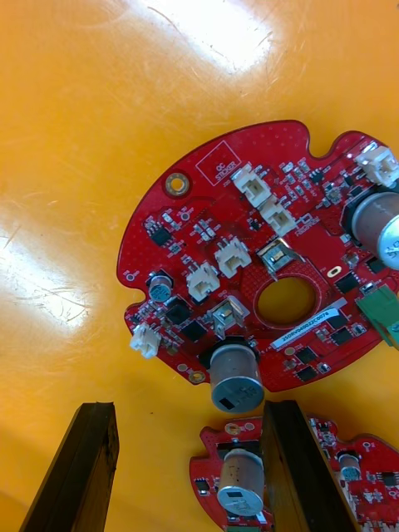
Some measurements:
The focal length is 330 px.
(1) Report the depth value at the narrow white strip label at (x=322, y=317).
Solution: Approximately 10.5 centimeters
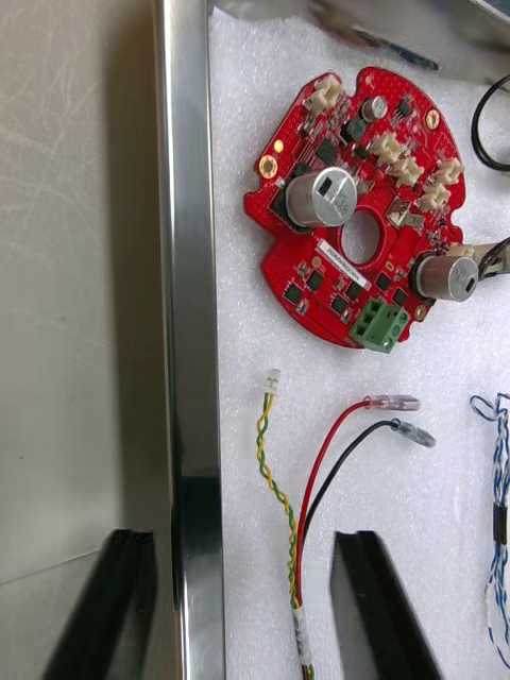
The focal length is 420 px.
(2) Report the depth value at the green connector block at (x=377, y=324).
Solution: Approximately 14.1 centimeters
